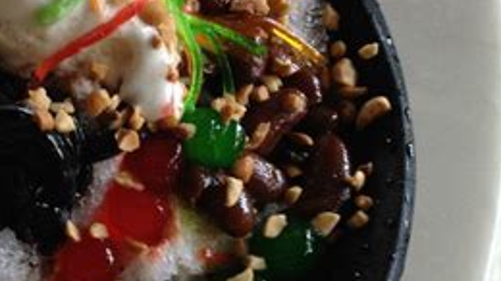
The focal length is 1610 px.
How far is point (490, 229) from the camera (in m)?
0.412
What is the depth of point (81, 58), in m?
0.355
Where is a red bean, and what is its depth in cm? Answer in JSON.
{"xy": [326, 178], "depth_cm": 36.4}
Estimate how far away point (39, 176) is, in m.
0.345
